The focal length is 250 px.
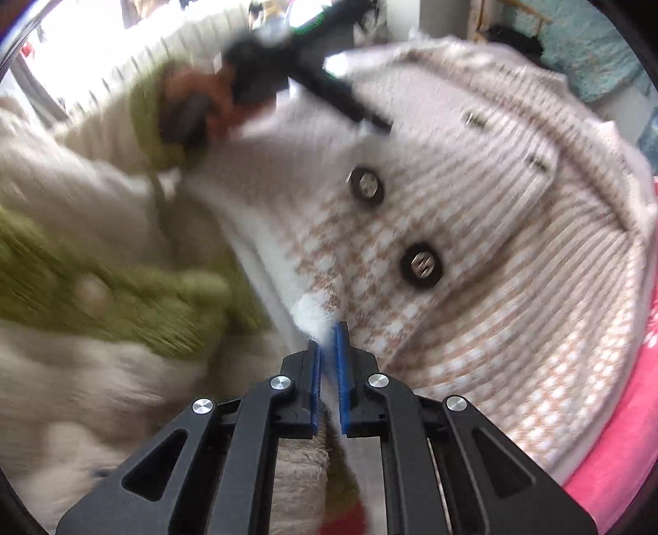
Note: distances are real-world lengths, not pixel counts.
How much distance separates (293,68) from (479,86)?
0.270m

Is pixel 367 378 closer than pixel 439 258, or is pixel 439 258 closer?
pixel 367 378

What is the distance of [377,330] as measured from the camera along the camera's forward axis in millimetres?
154

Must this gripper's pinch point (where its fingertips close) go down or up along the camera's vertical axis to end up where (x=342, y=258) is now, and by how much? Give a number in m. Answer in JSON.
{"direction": "up", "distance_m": 0.046}

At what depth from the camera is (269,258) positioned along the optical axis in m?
0.171

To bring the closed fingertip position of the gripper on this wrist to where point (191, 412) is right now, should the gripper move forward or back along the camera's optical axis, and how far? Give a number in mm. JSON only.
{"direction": "back", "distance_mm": 68}

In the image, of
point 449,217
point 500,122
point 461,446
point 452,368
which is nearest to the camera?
point 461,446

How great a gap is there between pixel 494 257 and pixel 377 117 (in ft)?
0.532

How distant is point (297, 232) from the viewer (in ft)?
0.567

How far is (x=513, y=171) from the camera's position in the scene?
172 mm

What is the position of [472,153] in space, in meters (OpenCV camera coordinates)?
(0.135, -0.110, 0.186)

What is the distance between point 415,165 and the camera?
0.189 meters

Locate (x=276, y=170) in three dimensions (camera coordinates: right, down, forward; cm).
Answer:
(-4.3, -8.8, 20.3)

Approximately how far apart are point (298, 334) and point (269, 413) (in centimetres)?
8.5

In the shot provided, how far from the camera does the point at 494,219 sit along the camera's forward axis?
16.3cm

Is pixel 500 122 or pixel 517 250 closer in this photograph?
pixel 517 250

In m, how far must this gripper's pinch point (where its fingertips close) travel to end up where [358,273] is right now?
0.052

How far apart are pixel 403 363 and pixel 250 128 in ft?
0.890

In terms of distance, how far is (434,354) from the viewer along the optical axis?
0.147 meters

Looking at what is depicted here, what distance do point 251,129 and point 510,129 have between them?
29.6cm

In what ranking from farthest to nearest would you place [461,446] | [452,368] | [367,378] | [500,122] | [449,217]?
[500,122]
[449,217]
[452,368]
[367,378]
[461,446]

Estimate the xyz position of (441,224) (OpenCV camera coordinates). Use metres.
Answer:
(0.082, -0.034, 0.167)

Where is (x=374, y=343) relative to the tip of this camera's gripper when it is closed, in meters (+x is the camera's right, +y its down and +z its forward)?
(0.029, 0.008, 0.023)

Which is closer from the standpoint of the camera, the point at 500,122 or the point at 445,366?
the point at 445,366

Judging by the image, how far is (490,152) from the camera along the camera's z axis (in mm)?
185

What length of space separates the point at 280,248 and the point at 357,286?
58 millimetres

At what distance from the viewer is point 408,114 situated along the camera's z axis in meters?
0.224
